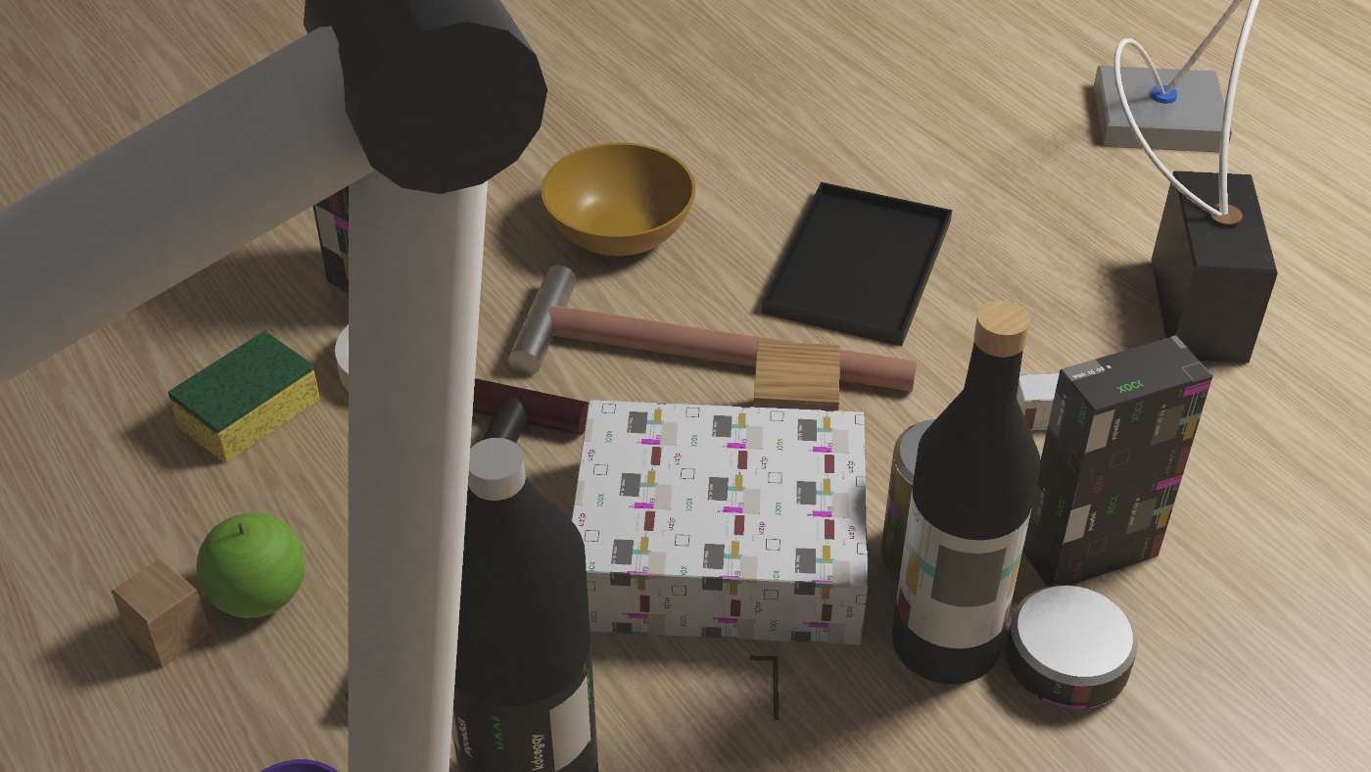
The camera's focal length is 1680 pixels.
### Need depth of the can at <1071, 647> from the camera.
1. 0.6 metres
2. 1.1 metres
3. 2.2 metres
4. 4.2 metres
2. 1.1 metres

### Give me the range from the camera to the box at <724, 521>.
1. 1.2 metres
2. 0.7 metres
1. 1.2 metres

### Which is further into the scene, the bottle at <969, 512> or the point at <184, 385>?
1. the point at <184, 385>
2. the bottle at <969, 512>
1. the point at <184, 385>

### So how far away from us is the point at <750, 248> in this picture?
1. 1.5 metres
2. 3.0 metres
1. 1.5 metres

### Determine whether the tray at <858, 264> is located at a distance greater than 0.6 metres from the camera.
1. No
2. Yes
2. Yes

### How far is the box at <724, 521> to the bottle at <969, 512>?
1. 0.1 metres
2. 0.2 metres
2. 0.2 metres

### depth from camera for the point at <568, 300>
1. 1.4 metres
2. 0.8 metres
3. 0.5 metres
1. 1.4 metres

